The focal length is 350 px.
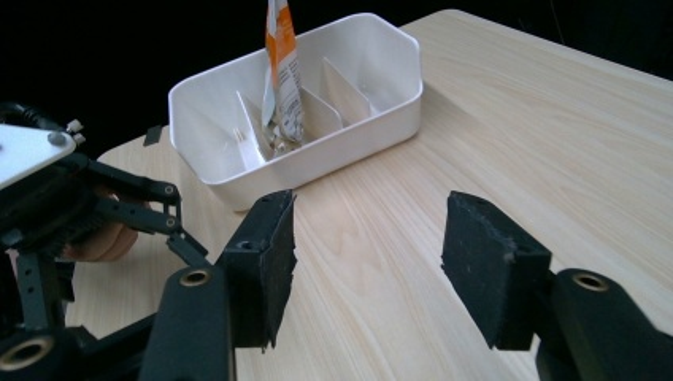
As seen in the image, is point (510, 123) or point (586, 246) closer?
point (586, 246)

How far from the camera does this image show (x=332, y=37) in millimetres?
393

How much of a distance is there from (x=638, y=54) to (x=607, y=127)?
3.449 feet

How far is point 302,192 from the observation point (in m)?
0.340

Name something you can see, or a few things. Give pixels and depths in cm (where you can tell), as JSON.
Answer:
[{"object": "orange-and-white bag", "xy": [281, 72], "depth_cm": 31.4}, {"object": "tray", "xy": [397, 96]}]

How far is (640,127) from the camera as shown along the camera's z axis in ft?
0.980

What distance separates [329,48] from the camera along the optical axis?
40.0 centimetres

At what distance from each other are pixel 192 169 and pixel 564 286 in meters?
0.287

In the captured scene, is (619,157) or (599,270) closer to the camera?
(599,270)

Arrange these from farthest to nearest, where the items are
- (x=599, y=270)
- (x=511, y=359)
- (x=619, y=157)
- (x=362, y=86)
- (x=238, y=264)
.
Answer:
1. (x=362, y=86)
2. (x=619, y=157)
3. (x=599, y=270)
4. (x=511, y=359)
5. (x=238, y=264)

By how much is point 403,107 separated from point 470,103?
108mm

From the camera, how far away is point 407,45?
0.323 meters

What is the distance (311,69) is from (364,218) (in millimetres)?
204

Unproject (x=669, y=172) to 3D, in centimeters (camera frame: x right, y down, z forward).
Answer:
(25.6, -1.5, 26.2)

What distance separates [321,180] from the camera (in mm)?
347

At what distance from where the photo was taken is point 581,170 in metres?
0.282

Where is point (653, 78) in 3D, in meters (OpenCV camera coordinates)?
(0.312, -0.111, 0.336)

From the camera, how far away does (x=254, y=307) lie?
74 millimetres
